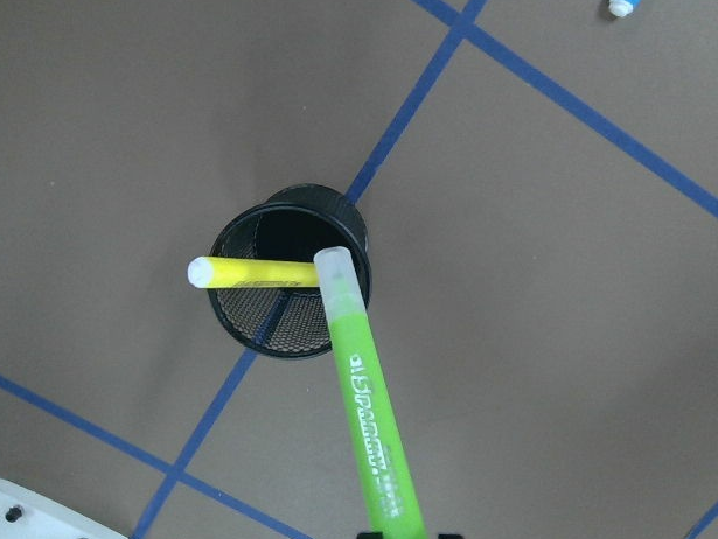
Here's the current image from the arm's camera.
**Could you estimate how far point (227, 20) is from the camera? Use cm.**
34.3 cm

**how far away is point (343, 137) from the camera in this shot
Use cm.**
36.2 cm

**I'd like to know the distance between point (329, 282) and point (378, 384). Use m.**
0.050 m

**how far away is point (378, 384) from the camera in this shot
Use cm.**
19.5 cm

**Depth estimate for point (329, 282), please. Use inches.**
8.8 in

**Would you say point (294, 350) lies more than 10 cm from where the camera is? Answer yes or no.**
Yes

